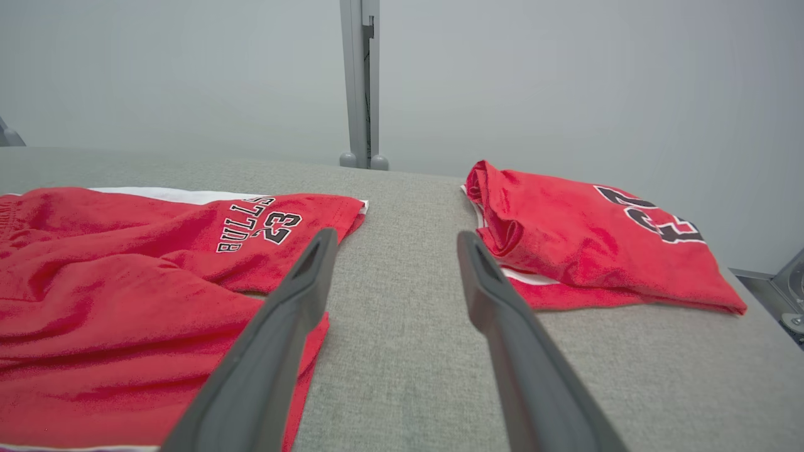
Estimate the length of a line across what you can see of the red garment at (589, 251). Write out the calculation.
True size ≈ 19.5 cm
Edges: (478, 228), (723, 279)
Size in pixels = √((723 − 478)² + (279 − 228)²) = 250 px
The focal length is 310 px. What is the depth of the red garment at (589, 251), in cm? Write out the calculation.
Distance from the camera = focal length × true size / size in pixels = 310 × 19.5 / 250 = 24.2 cm
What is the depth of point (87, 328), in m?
0.160
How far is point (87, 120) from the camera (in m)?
0.735
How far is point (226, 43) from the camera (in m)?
0.580
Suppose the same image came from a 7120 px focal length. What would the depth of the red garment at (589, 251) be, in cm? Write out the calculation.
Distance from the camera = focal length × true size / size in pixels = 7120 × 19.5 / 250 = 555.4 cm
